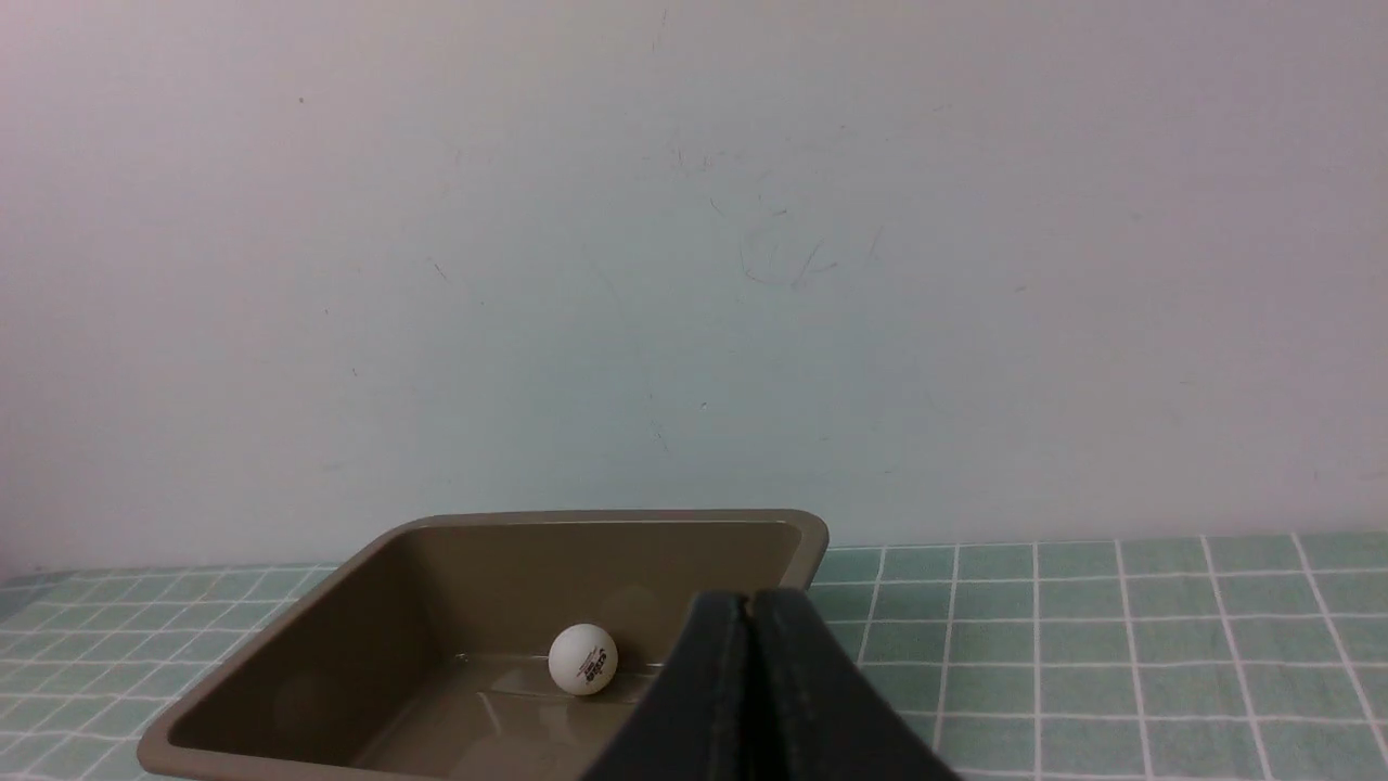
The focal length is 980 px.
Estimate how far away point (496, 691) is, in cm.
61.0
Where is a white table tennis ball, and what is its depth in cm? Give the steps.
Pixel: (583, 660)
Edges: (557, 685), (609, 634)
Span in pixels = sqrt((609 - 557)**2 + (685 - 634)**2) = 73 px
Physical span ~ 4.1 cm
Depth = focal length * physical span / span in pixels = 980 * 4.1 / 73 = 55.0 cm
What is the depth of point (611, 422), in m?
0.695
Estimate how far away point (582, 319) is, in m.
0.663
